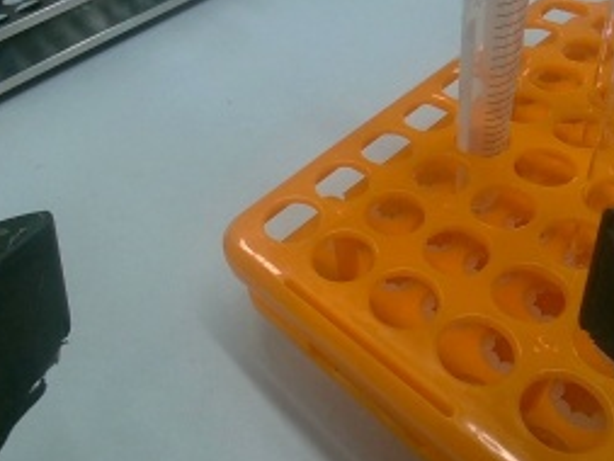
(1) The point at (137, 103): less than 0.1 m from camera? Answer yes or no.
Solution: No
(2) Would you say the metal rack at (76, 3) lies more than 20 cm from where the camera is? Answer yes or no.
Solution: Yes
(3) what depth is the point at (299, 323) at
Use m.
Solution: ~0.150 m
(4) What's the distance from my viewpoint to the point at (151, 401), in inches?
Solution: ~7.2 in
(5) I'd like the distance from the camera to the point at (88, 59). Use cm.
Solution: ~36.7 cm
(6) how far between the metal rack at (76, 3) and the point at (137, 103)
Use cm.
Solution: ~8.9 cm
